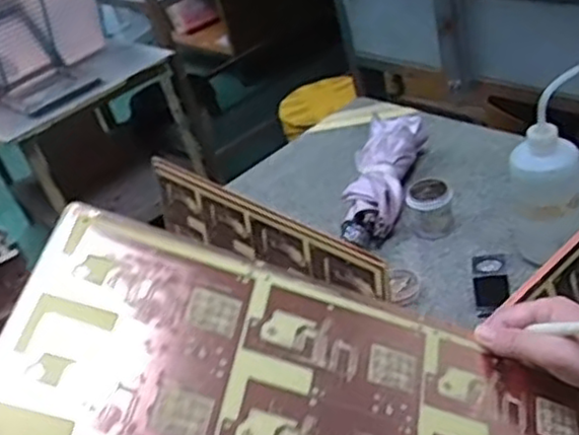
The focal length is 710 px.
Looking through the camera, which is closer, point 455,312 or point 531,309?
point 531,309

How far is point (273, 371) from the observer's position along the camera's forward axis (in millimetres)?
434

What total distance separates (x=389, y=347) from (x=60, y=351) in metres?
0.207

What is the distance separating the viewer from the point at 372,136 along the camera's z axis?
106.2 centimetres

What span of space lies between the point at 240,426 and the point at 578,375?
221mm

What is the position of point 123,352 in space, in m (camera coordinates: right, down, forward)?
(-0.097, 0.078, 0.415)

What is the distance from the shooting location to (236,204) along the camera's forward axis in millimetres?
963

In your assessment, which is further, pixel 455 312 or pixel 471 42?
pixel 471 42

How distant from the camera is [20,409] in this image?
0.379 m

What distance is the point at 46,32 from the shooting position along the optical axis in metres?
1.799

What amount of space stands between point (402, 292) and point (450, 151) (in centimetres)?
33.1

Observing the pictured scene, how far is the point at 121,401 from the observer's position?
398 millimetres

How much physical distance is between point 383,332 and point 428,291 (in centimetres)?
37.9

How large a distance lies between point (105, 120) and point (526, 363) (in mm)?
2097

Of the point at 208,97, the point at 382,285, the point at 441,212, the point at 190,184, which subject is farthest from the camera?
the point at 208,97

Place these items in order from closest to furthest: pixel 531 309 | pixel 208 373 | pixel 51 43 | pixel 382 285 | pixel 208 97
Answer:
pixel 208 373
pixel 531 309
pixel 382 285
pixel 51 43
pixel 208 97

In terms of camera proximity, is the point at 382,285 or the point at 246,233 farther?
the point at 246,233

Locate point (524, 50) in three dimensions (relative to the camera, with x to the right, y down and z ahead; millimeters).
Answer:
(358, -255, 1079)

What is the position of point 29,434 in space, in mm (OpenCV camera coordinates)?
(-136, 114, 375)

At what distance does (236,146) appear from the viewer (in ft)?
6.538

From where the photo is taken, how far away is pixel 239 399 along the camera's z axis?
1.367 ft

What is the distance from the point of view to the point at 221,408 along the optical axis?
41.0 cm

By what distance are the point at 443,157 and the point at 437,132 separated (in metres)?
0.057
